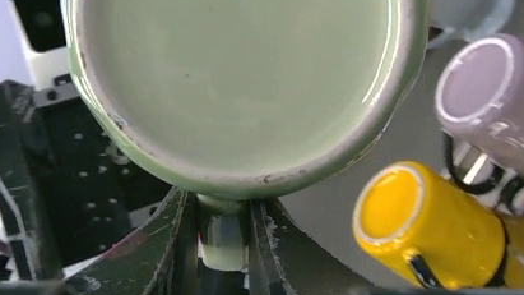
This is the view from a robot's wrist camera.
(1) How much jaw opening does the yellow mug near column 425, row 229 require?
Solution: Around 78 mm.
(2) depth of the yellow mug near column 425, row 229
Solution: Around 360 mm.
